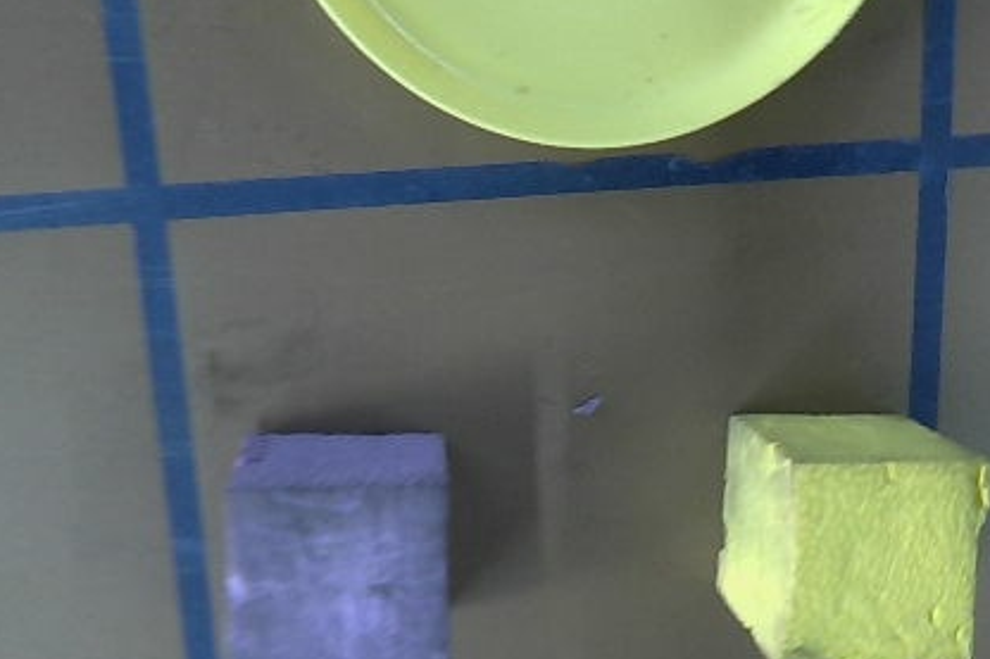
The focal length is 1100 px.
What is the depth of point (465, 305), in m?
0.335
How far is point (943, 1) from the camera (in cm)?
32.9
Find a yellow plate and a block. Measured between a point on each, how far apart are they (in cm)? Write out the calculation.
Yellow plate: pixel (558, 8), depth ~ 31.1 cm
Block: pixel (855, 512), depth ~ 29.7 cm
Offset in the image plane ~ 16.3 cm
Depth offset = 31.1 - 29.7 = 1.4 cm
Straight-line distance = sqrt(offset in the image plane**2 + depth offset**2) = sqrt(16.3**2 + 1.4**2) = 16.4 cm
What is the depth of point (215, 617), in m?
0.350
